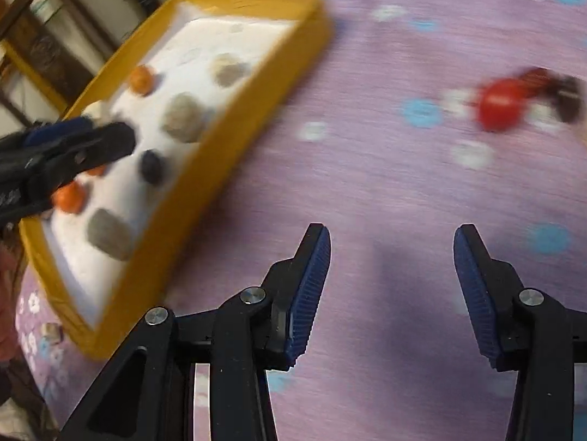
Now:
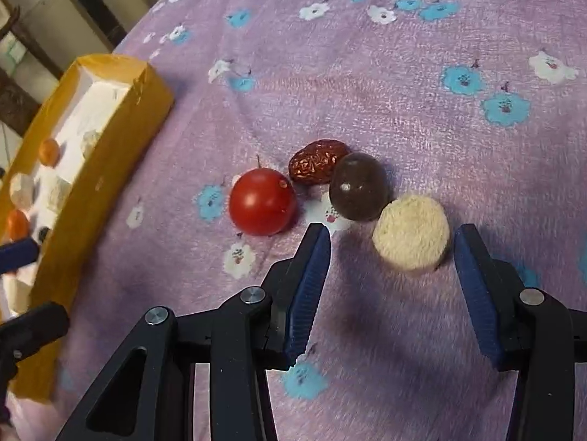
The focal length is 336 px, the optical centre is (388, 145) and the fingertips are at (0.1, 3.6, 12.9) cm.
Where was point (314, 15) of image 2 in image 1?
out of view
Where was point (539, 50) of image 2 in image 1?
out of view
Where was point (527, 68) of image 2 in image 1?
out of view
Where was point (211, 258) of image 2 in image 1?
[441, 156]
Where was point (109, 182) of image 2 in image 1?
[272, 98]
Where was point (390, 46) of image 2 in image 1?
[546, 16]
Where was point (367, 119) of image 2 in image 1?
[552, 61]
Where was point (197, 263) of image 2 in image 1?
[423, 162]
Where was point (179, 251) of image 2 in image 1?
[392, 154]
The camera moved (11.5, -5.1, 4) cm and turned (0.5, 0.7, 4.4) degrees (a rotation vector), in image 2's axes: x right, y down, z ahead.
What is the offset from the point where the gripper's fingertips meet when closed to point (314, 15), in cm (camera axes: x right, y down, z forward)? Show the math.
Match in image 1: out of view, so can't triangulate
Depth ≈ 23.9 cm
Right of the camera ≈ -5.6 cm
Down from the camera ≈ -10.0 cm
Offset = (right, down, depth) − fingertips = (-5.6, -10.0, 23.9) − (0.1, 3.6, 12.9) = (-5.7, -13.6, 11.0) cm
Between the fingers? no
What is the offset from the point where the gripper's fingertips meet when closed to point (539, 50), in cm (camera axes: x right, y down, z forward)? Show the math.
Match in image 1: out of view, so can't triangulate
Depth ≈ 16.9 cm
Right of the camera ≈ 8.5 cm
Down from the camera ≈ -5.3 cm
Offset = (right, down, depth) − fingertips = (8.5, -5.3, 16.9) − (0.1, 3.6, 12.9) = (8.4, -8.9, 4.0) cm
Between the fingers? no
